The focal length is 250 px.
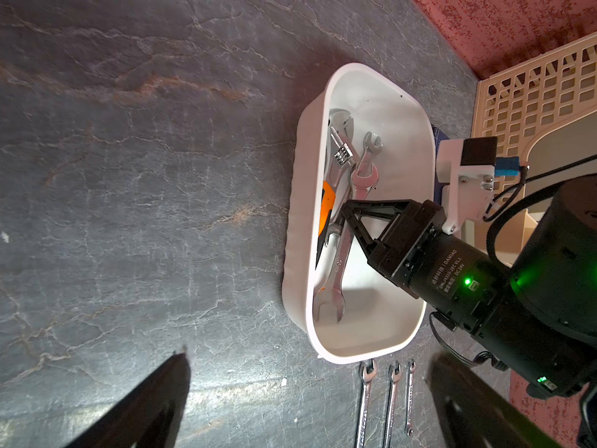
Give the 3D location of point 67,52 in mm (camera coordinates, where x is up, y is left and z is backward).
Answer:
(106, 151, -171)

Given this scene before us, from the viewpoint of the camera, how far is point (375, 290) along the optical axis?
316mm

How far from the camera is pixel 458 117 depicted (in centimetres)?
44.4

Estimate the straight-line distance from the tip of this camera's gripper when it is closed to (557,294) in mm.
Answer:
133

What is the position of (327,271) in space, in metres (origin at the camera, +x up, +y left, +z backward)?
(-0.050, -0.033, -0.281)

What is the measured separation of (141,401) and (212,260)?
15.0 centimetres

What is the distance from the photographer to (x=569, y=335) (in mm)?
127

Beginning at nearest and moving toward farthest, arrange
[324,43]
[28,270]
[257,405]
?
[28,270] < [257,405] < [324,43]

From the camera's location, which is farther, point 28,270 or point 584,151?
point 584,151

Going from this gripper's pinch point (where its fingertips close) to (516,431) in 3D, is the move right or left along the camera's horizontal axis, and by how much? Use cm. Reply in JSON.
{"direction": "right", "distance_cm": 4.7}

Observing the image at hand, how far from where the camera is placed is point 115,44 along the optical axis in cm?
18.4

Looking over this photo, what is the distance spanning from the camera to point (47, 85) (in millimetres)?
166

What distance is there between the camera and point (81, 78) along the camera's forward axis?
17.5 cm

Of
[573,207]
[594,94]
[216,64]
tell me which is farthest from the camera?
[594,94]

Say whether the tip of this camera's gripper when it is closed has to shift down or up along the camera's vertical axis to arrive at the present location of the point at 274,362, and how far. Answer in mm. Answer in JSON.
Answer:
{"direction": "down", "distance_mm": 79}

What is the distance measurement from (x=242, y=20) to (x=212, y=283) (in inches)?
8.86

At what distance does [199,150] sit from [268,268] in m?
0.12

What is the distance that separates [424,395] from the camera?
0.39m

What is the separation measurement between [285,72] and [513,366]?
0.963 feet

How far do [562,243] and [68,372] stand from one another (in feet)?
0.97

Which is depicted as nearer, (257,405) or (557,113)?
(257,405)

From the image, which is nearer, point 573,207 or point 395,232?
point 573,207

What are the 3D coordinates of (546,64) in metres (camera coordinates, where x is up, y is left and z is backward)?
(0.246, -0.409, -0.394)

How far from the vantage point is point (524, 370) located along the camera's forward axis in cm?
14.9

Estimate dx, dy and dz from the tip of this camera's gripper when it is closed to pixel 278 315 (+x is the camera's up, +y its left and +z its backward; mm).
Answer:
(-36, 24, -158)

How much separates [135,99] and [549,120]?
0.55m

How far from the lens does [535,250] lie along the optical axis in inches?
5.17
